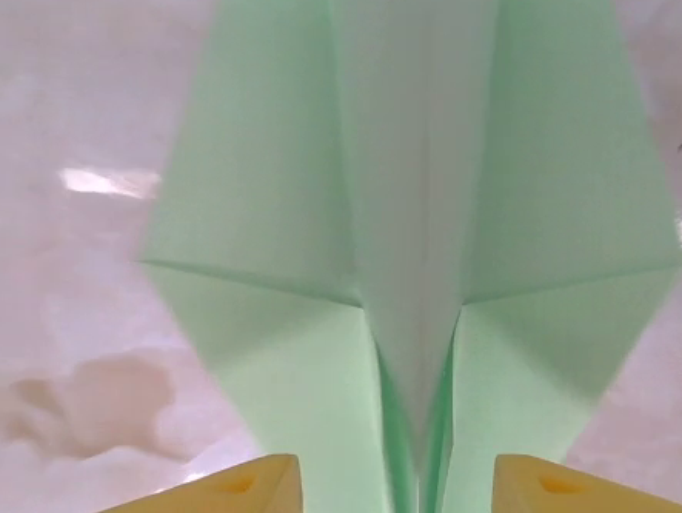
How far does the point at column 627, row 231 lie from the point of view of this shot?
The camera is 13.0 cm from the point at column 627, row 231.
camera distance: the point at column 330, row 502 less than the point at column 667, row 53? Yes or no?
no
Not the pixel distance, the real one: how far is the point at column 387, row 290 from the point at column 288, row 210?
Somewhere around 2.9 cm.
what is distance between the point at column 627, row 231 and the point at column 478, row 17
I'd say 5.7 cm.
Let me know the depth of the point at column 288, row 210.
13.9 cm or so.
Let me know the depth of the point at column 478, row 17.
Approximately 12.7 cm.
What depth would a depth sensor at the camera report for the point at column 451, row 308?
13.7 cm or so.
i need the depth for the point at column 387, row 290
The depth is 13.9 cm.
